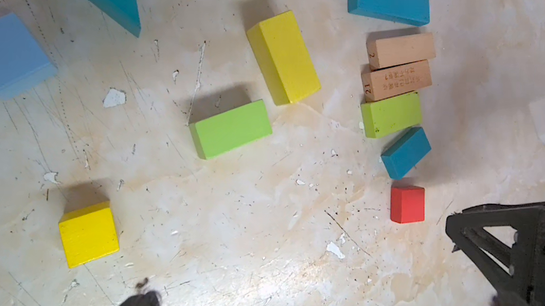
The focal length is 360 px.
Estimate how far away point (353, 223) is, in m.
0.318
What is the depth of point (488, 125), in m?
0.420
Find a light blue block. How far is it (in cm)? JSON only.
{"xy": [8, 63], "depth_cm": 18.0}
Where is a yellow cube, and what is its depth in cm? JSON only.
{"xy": [86, 226], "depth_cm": 19.8}
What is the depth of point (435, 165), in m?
0.373
